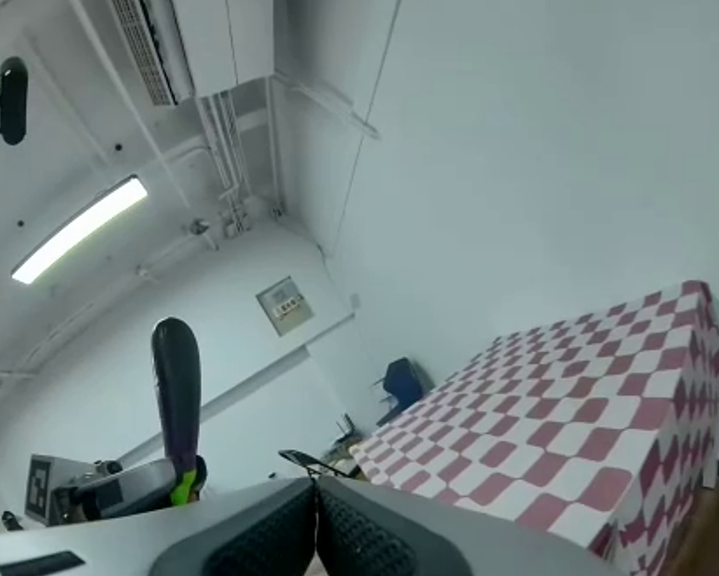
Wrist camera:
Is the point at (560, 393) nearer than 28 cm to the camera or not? No
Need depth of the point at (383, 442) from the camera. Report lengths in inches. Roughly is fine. About 37 in.
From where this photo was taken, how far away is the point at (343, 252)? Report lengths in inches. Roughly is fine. Roughly 103 in from the viewpoint.
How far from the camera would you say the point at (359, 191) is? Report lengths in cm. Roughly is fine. About 189 cm.
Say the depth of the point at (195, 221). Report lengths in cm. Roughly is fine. About 222 cm from the camera.
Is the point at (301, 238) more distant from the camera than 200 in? No
